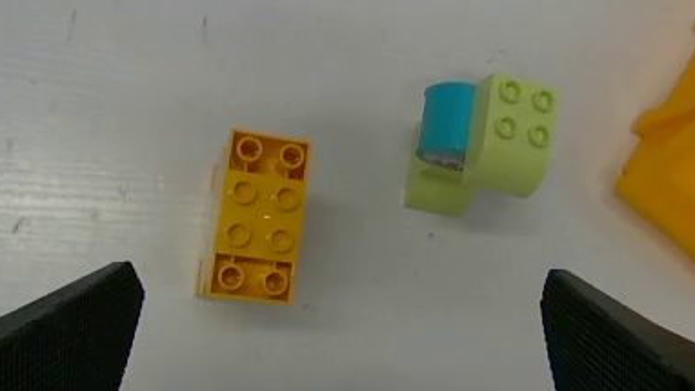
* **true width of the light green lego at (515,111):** 4cm
